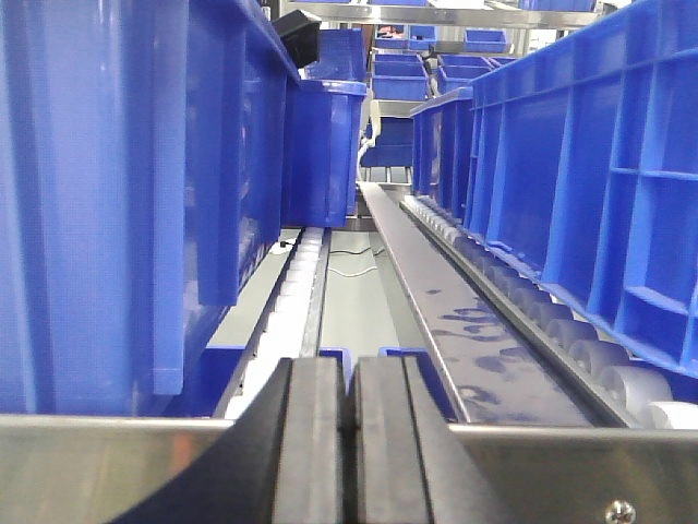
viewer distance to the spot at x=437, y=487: 73 millimetres
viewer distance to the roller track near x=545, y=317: 344 millimetres
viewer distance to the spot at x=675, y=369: 234 millimetres
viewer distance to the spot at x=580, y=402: 237 millimetres
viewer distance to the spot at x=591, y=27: 292 millimetres
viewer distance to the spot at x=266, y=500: 68 millimetres
